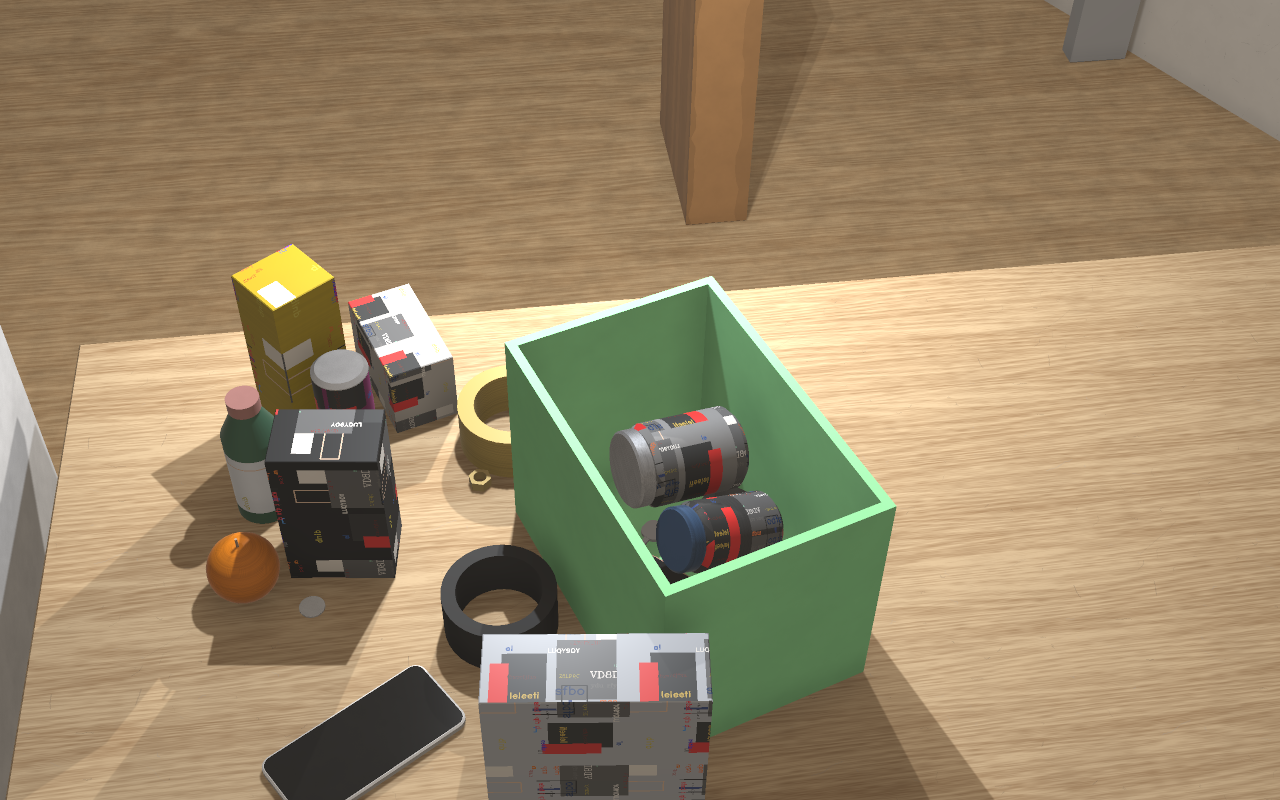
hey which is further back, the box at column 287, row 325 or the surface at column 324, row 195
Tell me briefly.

It's the surface at column 324, row 195.

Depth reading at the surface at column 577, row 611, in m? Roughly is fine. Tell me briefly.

It's about 1.4 m away.

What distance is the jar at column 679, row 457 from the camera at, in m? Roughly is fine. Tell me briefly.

About 1.3 m.

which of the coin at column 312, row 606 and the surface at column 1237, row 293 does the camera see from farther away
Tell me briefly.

The surface at column 1237, row 293 is farther.

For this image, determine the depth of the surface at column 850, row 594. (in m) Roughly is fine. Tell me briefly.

Close to 1.3 m.

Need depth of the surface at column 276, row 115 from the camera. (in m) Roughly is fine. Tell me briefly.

3.3 m.

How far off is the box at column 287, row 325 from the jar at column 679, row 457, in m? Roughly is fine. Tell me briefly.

About 0.4 m apart.

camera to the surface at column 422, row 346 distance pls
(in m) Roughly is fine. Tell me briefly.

It's roughly 1.5 m from the lens.

